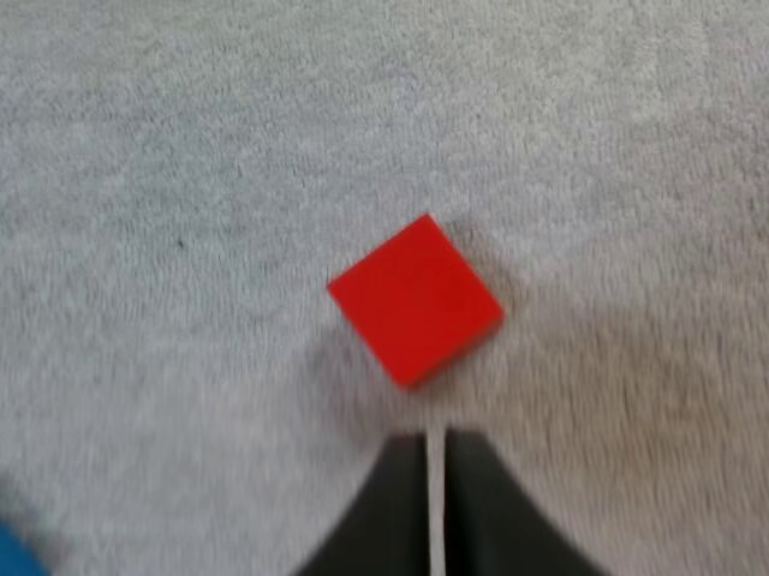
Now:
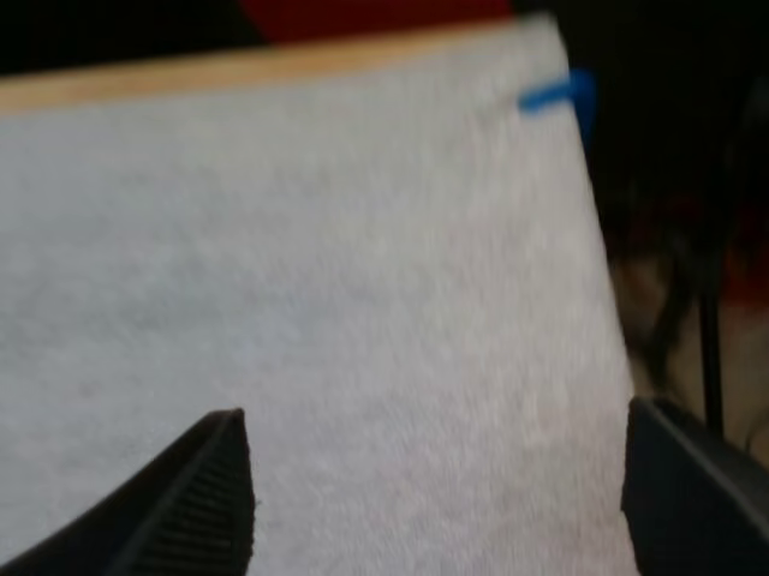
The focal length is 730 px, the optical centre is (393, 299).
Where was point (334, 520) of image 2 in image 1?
[322, 213]
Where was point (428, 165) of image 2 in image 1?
out of view
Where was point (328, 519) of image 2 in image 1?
[313, 211]
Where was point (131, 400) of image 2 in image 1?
[4, 29]
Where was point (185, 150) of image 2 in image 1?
out of view
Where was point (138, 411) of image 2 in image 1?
[16, 45]
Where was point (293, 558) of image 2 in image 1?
[263, 265]
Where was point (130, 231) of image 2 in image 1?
out of view
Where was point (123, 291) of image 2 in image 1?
out of view
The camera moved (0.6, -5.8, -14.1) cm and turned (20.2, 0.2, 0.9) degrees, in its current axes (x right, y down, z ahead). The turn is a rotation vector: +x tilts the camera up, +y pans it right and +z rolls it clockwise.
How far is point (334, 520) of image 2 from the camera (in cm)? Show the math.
Same point in image 1: (322, 213)
Lens distortion: small
With the camera's turn undone = (322, 213) rotated by (-20.2, -0.2, -0.9) degrees = (319, 475)
Disparity in y = 475 - 520 = -45 px
Pixels from centre = 475 - 299 = 176 px
Depth = (focal length × move down - pixels from centre × move ahead) / disparity = (730 × (-5.8) - 176 × (-14.1)) / (-45) = (-4234 - (-2481.6)) / (-45) = -1752.4 / (-45) = 38.9 cm
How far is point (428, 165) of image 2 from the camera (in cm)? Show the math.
Same point in image 1: out of view, so can't triangulate
Estimated depth ≈ 49.8 cm
